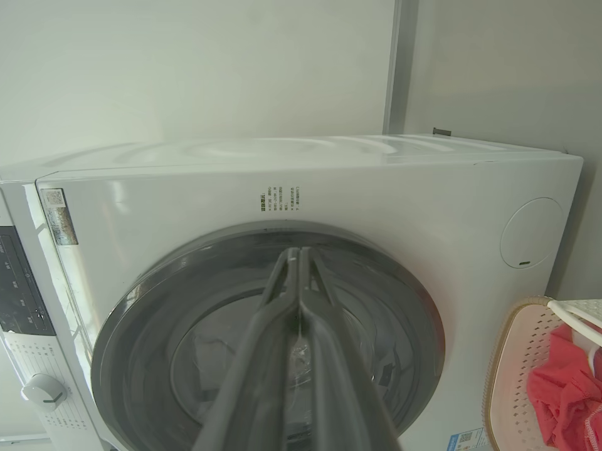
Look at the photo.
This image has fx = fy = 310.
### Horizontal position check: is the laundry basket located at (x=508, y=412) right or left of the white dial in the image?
Right

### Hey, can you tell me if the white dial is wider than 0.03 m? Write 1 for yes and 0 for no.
1

